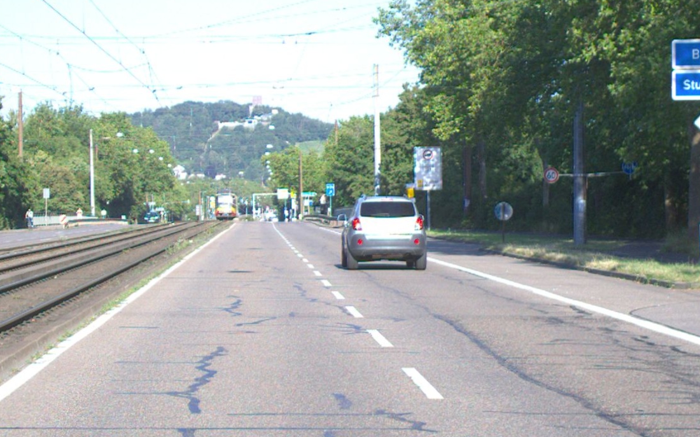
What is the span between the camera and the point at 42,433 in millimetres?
14448

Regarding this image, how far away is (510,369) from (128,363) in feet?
11.7

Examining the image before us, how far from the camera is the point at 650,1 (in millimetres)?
54022

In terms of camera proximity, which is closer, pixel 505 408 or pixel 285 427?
pixel 285 427

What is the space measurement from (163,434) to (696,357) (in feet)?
29.0

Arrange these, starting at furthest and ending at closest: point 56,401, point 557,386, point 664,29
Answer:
point 664,29 > point 557,386 > point 56,401

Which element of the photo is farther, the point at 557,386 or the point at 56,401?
the point at 557,386

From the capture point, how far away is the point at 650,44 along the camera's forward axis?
2121 inches

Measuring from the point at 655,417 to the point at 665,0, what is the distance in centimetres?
3661

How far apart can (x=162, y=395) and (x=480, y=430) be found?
348cm

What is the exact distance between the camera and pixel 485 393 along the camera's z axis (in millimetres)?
17618

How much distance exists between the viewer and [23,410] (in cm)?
1598

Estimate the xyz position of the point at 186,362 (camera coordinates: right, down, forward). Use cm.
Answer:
(-155, 136, 2062)

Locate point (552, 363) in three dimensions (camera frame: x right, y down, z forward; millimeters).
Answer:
(1922, 1371, 20844)

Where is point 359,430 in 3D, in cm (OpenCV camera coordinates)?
(7, 142, 1470)

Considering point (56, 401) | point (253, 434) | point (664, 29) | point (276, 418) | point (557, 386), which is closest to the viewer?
point (253, 434)

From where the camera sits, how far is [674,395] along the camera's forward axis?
1768 cm

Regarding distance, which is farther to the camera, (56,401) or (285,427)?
(56,401)

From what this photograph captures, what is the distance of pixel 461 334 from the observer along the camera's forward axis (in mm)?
25524

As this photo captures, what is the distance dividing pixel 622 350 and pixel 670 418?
23.0 feet

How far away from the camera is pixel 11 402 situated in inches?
655

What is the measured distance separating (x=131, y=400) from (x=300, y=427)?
7.40ft

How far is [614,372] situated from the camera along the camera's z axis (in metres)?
19.9
